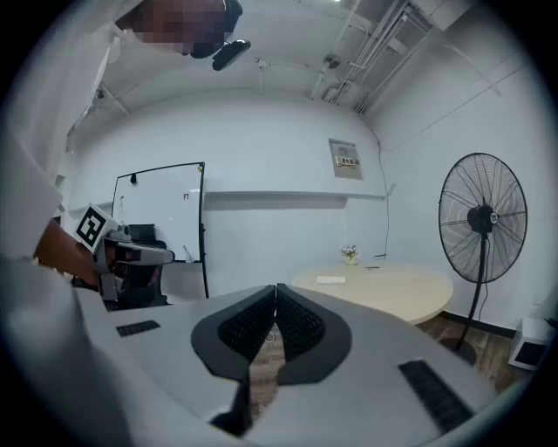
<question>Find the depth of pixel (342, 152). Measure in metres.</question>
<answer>1.544 m.</answer>
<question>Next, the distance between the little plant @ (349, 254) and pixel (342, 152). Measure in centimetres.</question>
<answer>132.9 cm.</answer>
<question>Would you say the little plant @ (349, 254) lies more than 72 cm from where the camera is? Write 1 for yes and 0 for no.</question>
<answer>1</answer>
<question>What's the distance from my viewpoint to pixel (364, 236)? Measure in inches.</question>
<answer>58.3 in.</answer>
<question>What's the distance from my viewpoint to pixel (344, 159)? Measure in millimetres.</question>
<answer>1537 mm.</answer>
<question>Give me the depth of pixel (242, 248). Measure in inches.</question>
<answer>53.2 in.</answer>
